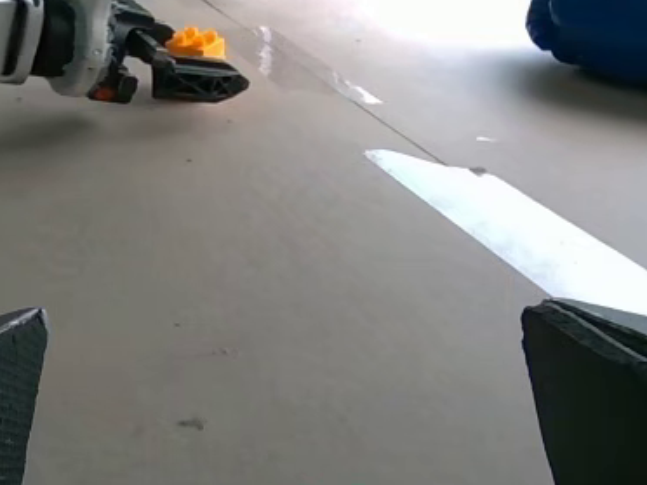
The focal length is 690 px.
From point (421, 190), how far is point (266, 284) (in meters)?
0.127

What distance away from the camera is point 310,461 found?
0.742ft

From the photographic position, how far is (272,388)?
9.93 inches

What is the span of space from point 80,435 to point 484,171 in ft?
0.931

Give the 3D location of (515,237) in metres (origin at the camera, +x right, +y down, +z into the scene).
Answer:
(0.094, -0.002, 0.360)

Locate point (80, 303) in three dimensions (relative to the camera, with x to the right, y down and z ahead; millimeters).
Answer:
(-102, 26, 280)

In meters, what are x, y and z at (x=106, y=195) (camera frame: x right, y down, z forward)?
(-0.115, -0.025, 0.356)

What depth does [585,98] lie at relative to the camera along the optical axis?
547mm

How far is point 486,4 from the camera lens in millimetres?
795

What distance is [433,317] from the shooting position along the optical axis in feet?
0.977

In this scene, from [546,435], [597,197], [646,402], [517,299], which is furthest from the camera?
[597,197]

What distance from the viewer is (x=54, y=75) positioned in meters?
0.407

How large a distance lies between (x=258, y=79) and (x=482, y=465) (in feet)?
1.211

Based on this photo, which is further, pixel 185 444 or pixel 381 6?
pixel 381 6

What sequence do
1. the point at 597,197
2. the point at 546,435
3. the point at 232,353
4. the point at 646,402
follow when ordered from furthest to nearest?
the point at 597,197, the point at 232,353, the point at 546,435, the point at 646,402

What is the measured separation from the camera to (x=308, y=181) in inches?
15.39

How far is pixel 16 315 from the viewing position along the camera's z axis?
9.0 cm

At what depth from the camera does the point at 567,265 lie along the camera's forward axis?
34.3cm

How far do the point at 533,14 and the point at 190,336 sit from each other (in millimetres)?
461

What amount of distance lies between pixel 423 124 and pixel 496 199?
0.103 metres

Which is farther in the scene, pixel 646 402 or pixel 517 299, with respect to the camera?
pixel 517 299

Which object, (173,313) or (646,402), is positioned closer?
(646,402)

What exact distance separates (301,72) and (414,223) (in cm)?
23.5
